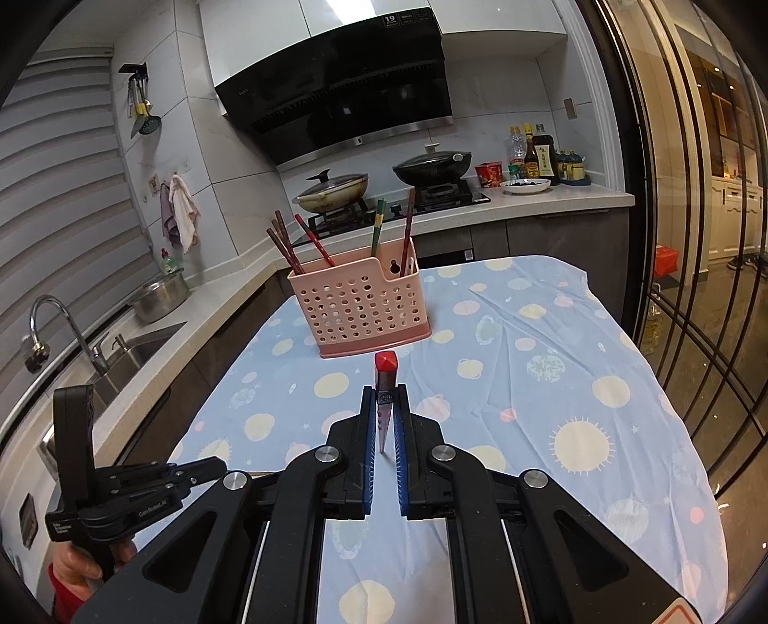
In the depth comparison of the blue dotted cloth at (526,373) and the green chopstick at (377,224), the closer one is the blue dotted cloth.
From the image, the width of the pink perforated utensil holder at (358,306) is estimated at 179 mm.
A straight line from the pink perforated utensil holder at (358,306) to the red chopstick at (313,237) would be 133 mm long.
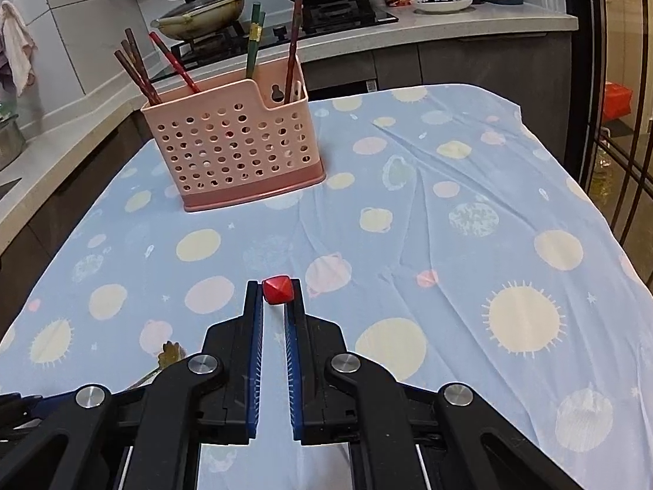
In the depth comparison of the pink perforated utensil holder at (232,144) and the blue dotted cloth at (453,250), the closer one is the blue dotted cloth.
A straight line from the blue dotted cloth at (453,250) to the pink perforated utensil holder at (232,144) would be 260 mm long.
